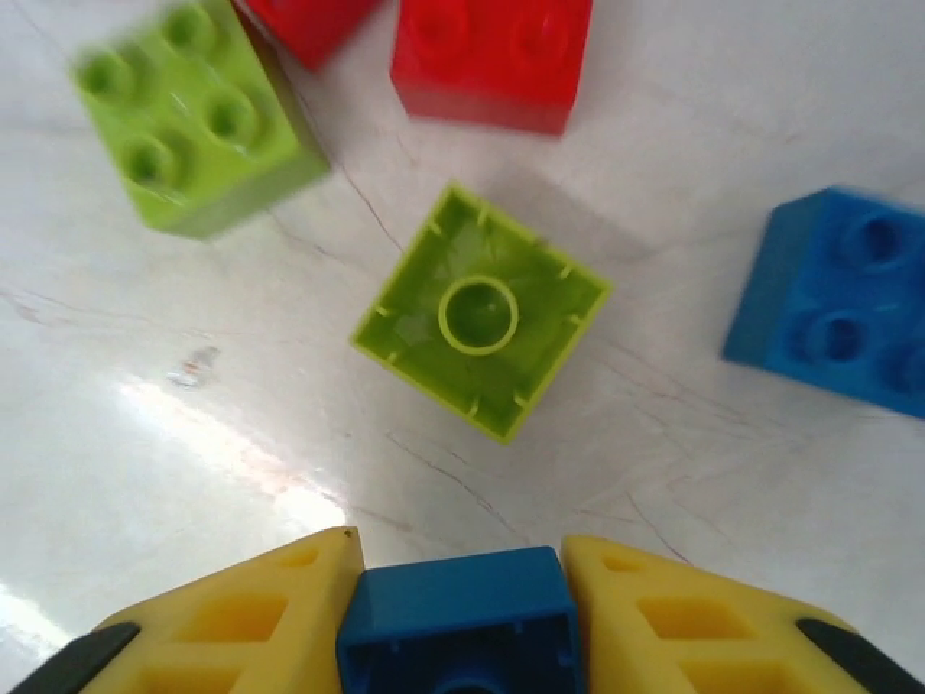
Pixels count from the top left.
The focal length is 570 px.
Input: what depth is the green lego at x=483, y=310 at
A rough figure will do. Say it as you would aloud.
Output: ninety-nine millimetres
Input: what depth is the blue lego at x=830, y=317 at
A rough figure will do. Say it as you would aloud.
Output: ninety millimetres
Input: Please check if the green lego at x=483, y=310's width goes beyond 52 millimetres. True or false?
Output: false
